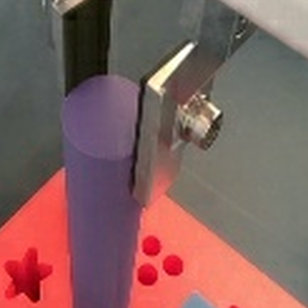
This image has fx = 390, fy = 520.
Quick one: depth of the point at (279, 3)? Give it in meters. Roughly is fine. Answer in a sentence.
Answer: The distance between the lens and the point at (279, 3) is 0.07 meters.
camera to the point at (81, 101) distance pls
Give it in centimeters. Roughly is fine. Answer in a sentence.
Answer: In this image, the depth of the point at (81, 101) is roughly 14 centimeters.
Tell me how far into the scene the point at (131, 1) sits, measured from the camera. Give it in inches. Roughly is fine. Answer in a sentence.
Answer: Along the camera's viewing axis, the point at (131, 1) is 18 inches out.
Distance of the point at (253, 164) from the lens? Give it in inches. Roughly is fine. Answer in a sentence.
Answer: The distance between the lens and the point at (253, 164) is 17 inches.
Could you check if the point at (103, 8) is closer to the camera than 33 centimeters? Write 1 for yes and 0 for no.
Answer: 1
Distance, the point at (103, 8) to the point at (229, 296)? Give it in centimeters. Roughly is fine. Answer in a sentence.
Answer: The vector from the point at (103, 8) to the point at (229, 296) has a length of 19 centimeters.
